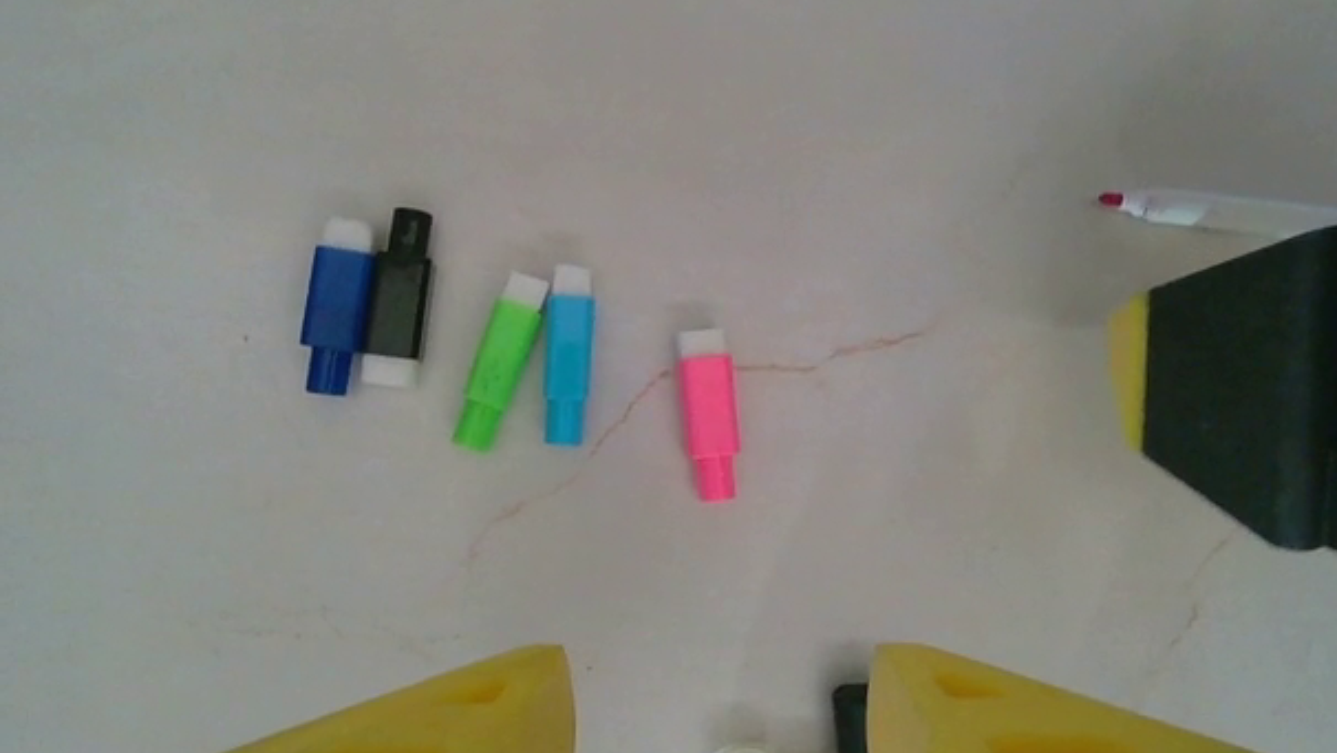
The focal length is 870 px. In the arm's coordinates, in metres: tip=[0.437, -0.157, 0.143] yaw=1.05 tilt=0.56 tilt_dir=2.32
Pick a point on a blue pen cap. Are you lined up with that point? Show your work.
Blue pen cap: pixel (570, 294)
Going straight down, the gripper lands at: (631, 550)
Gap right in the picture ≈ -0.015 m
Gap up in the picture ≈ 0.061 m
Picture right, in the arm's axes = (cos(yaw), sin(yaw)) = (cos(1.05), sin(1.05)) = (0.498, 0.867)
Picture up, in the arm's axes = (-sin(yaw), cos(yaw)) = (-0.867, 0.498)
Move = gap right × picture right + gap up × picture up = -0.015 × (0.498, 0.867) + 0.061 × (-0.867, 0.498) = (-0.060, 0.017) m
Target = tip + move = (0.437, -0.157) + (-0.060, 0.017) = (0.377, -0.140) m
Distance to move = √((-0.060)² + 0.017²) = 0.062 m
Lined up (within 0.02 m)? 0.062 ≥ 0.02, so no
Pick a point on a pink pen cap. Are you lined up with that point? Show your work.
Pink pen cap: pixel (702, 361)
Going straight down, the gripper lands at: (631, 550)
Gap right in the picture ≈ 0.016 m
Gap up in the picture ≈ 0.046 m
Picture right, in the arm's axes = (cos(yaw), sin(yaw)) = (cos(1.05), sin(1.05)) = (0.498, 0.867)
Picture up, in the arm's axes = (-sin(yaw), cos(yaw)) = (-0.867, 0.498)
Move = gap right × picture right + gap up × picture up = 0.016 × (0.498, 0.867) + 0.046 × (-0.867, 0.498) = (-0.032, 0.037) m
Target = tip + move = (0.437, -0.157) + (-0.032, 0.037) = (0.405, -0.120) m
Distance to move = √((-0.032)² + 0.037²) = 0.049 m
Lined up (within 0.02 m)? 0.049 ≥ 0.02, so no
